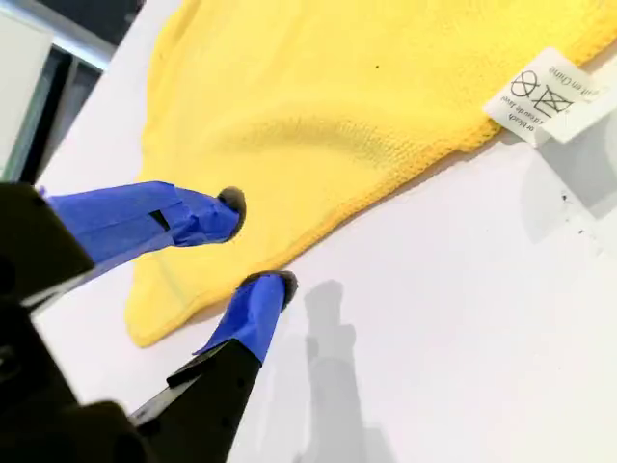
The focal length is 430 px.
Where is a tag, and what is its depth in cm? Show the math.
Position in the image: (548, 94)
Edge pixels: (519, 73), (557, 116)
Apparent span = √((557 − 519)² + (116 − 73)²) = 57 px
Actual span ≈ 1.5 cm
Depth = focal length × actual span / apparent span = 430 × 1.5 / 57 = 11.3 cm
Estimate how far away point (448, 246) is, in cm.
13.3
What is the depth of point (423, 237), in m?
0.140
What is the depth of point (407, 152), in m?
0.149
